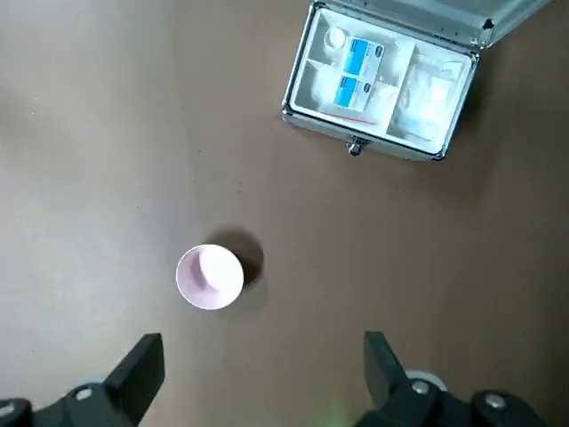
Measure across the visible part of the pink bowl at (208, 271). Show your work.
Real size ≈ 11.6 cm
Edge pixels: (209, 245), (209, 309)
Apparent size = 309 − 245 = 64 px
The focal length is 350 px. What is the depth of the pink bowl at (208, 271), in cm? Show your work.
Distance = focal length × real size ÷ apparent size = 350 × 11.6 ÷ 64 = 63.4 cm
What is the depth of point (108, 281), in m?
0.66
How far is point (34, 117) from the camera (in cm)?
60.9
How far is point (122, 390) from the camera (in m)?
0.11
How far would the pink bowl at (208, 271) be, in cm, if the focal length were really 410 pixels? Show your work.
Distance = focal length × real size ÷ apparent size = 410 × 11.6 ÷ 64 = 74.3 cm
